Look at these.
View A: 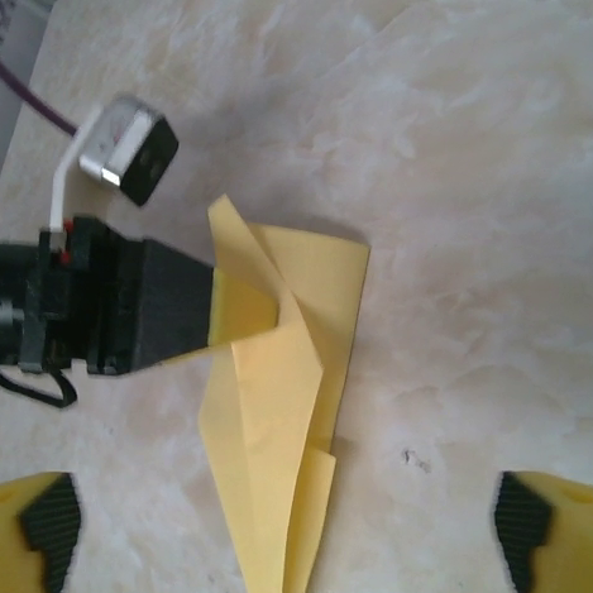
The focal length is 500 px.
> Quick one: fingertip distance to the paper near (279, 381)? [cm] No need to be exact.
Roughly 16 cm
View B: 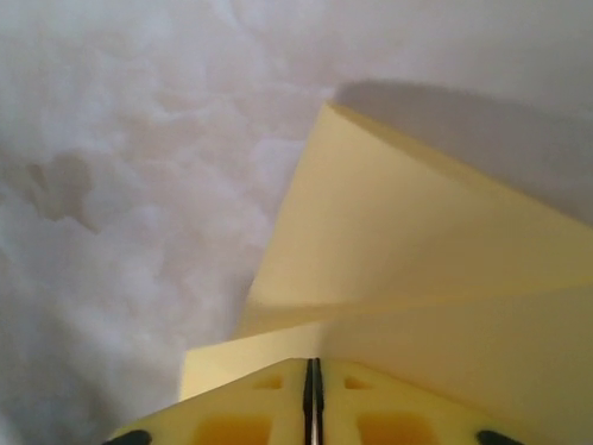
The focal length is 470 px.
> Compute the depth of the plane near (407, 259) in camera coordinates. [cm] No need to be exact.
Roughly 8 cm
